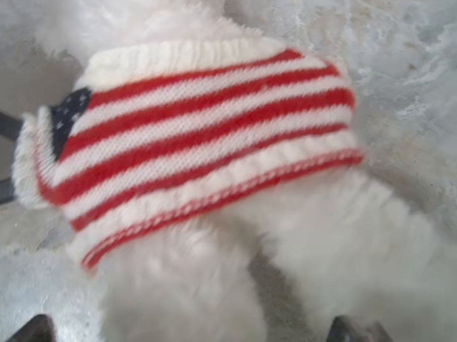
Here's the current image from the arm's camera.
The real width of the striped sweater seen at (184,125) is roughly 8 centimetres.
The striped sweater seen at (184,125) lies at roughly 13 centimetres from the camera.
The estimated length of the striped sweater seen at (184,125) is 16 centimetres.
